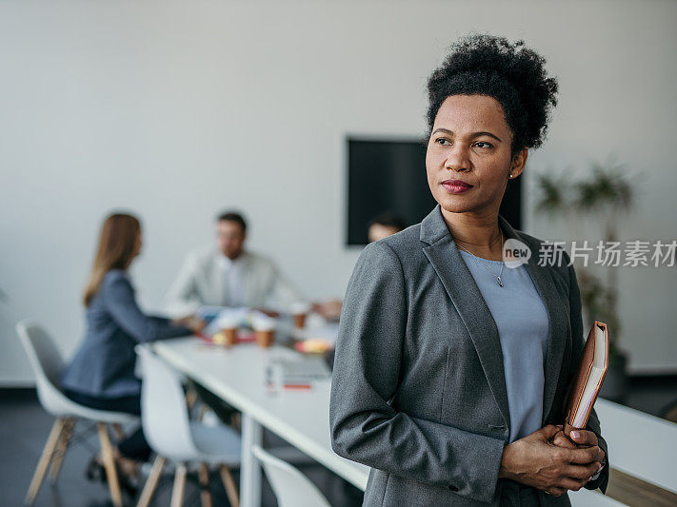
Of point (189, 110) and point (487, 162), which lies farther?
point (189, 110)

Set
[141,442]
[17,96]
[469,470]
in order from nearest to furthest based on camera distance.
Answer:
[469,470]
[141,442]
[17,96]

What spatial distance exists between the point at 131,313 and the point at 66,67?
2.68 meters

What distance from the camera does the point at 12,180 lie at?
196 inches

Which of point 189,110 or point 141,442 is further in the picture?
point 189,110

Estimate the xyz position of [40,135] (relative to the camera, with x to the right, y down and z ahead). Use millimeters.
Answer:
(-2213, -877, 5014)

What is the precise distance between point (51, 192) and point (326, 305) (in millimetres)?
2500

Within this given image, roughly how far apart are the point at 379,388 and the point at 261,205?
175 inches

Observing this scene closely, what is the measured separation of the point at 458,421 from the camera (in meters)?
1.04

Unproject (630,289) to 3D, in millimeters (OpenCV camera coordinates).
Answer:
(2590, 321, 6024)

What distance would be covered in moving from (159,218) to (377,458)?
4.48 metres

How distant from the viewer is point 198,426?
2915 millimetres

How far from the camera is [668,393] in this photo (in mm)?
5623

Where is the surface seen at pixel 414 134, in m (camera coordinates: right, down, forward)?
(0.64, -1.00, 5.67)

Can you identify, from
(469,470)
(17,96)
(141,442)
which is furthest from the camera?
(17,96)

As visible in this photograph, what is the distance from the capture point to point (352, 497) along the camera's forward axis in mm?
3255

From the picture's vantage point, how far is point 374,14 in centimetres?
552

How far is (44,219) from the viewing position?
5050 millimetres

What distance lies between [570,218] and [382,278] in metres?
5.18

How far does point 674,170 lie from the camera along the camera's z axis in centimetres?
612

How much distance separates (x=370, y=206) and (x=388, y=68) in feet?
3.75

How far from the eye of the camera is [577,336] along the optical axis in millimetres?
1230

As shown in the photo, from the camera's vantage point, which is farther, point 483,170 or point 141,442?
point 141,442
